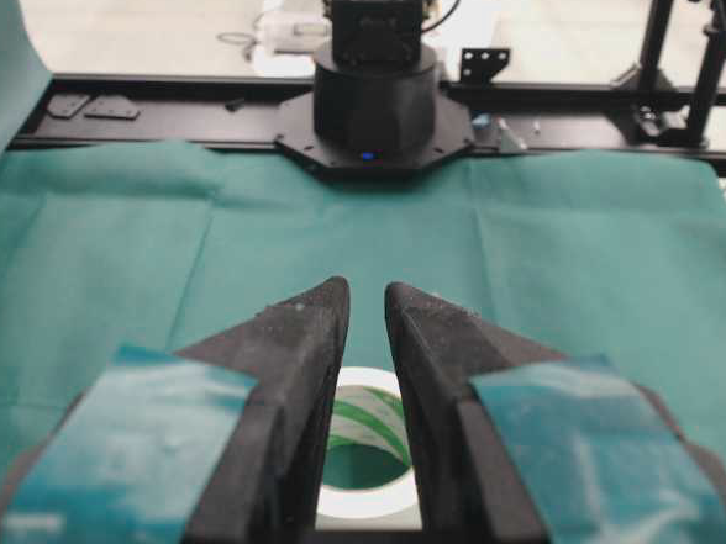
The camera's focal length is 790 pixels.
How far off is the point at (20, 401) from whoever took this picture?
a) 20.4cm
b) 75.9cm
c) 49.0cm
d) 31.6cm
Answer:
c)
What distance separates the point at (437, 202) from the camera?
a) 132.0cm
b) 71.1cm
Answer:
b)
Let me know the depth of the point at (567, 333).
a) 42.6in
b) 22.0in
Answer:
b)
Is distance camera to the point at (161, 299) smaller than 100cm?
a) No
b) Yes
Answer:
b)
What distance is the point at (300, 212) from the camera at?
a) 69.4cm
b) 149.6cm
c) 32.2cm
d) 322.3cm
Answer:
a)
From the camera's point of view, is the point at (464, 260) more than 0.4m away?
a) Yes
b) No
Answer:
a)
